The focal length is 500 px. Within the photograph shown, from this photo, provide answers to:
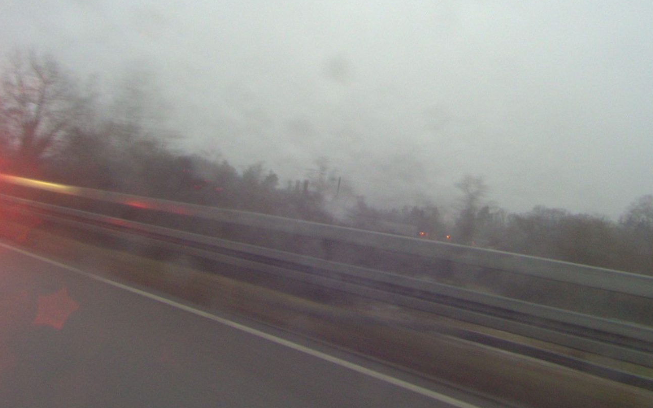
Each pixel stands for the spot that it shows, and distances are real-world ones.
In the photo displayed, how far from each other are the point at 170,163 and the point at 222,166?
57.3 inches

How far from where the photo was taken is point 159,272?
833 cm

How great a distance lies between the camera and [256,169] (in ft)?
42.6

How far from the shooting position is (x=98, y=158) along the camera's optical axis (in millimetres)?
19047

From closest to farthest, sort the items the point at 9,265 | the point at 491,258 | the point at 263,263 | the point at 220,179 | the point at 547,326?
the point at 491,258
the point at 263,263
the point at 9,265
the point at 220,179
the point at 547,326

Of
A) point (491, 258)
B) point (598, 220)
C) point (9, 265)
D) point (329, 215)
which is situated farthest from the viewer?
point (598, 220)

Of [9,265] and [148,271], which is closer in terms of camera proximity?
[9,265]

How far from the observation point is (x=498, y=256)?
5.00 metres

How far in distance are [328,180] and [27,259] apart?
540cm

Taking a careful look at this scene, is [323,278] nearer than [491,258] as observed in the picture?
No

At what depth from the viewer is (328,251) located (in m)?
10.6

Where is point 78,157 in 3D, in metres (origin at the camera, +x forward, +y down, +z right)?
(18.67, -1.64, -9.00)

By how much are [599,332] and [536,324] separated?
7.57 m

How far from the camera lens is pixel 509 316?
53786 millimetres

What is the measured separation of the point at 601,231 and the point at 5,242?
1531 inches

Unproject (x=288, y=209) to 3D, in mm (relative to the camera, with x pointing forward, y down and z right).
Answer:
(11458, 110, -859)

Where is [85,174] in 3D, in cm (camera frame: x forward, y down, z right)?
(1636, -93, -767)

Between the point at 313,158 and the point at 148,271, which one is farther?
the point at 313,158

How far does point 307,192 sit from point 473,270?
19.2 ft

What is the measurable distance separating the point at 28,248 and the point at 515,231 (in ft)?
26.7

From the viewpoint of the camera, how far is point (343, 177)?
1023cm

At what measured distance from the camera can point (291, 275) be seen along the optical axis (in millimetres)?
6204

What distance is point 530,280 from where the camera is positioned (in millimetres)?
4736
